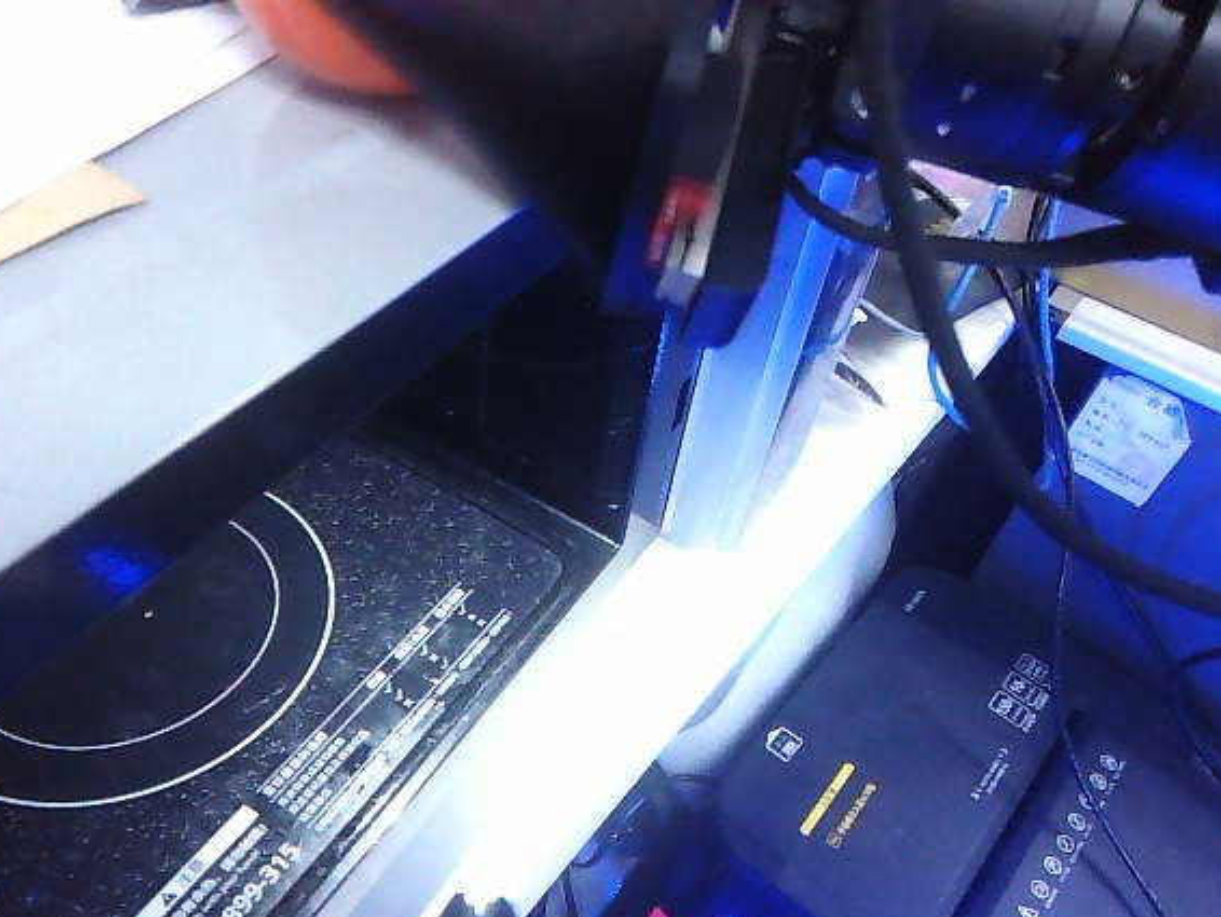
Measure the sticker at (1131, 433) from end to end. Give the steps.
Real span ≈ 8.3 cm
Edge pixels: (1101, 485), (1159, 388)
Apparent span = √((1159 - 1101)² + (485 - 388)²) = 113 px
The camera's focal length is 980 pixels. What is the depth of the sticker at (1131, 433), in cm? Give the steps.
Distance = focal length · real span / apparent span = 980 · 8.3 / 113 = 72.0 cm
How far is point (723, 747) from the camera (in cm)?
71.5
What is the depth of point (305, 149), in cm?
20.2
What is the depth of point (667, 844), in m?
0.749
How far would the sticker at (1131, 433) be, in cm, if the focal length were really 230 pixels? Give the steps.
Distance = focal length · real span / apparent span = 230 · 8.3 / 113 = 16.9 cm
